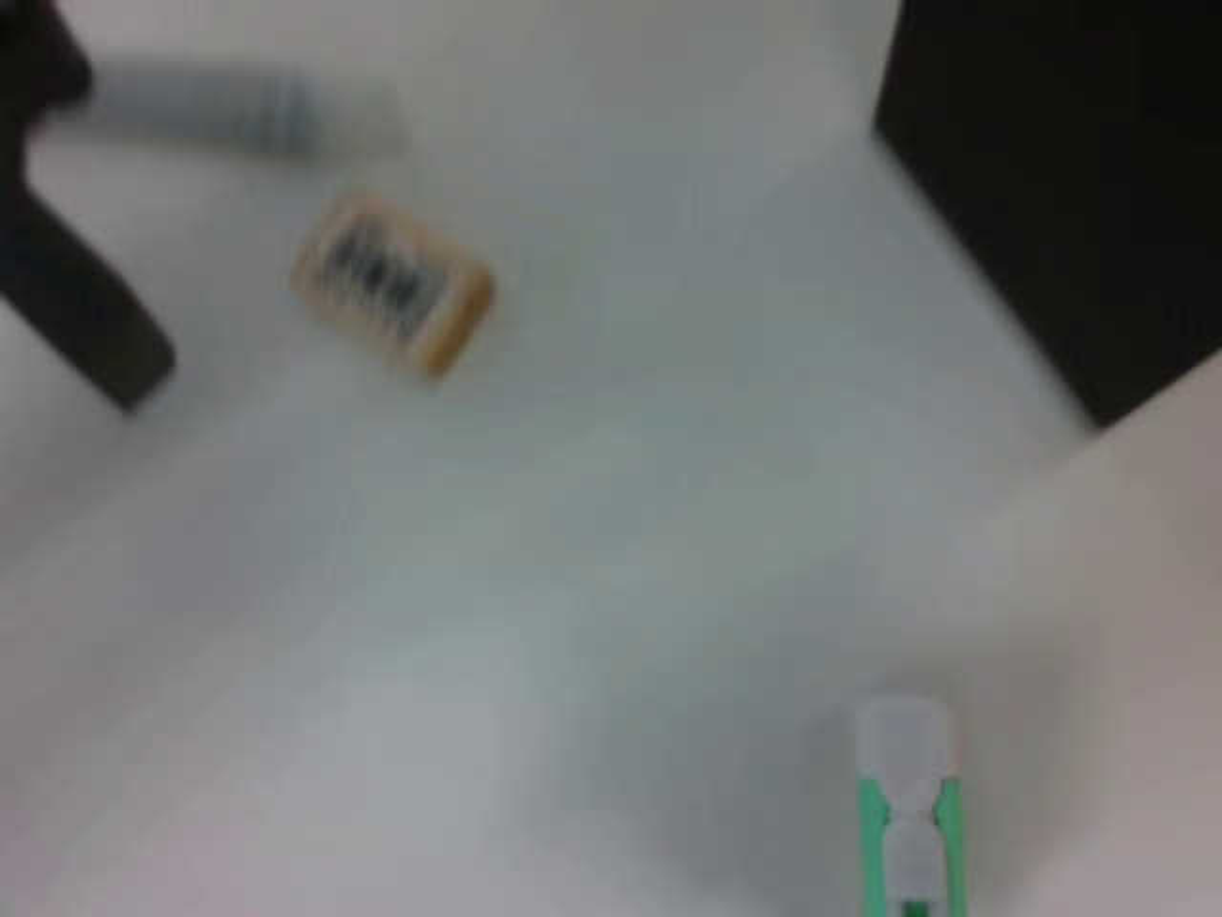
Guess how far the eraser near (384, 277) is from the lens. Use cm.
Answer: 21.4 centimeters
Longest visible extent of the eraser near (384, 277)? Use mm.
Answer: 35 millimeters
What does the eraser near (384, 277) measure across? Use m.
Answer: 0.024 meters
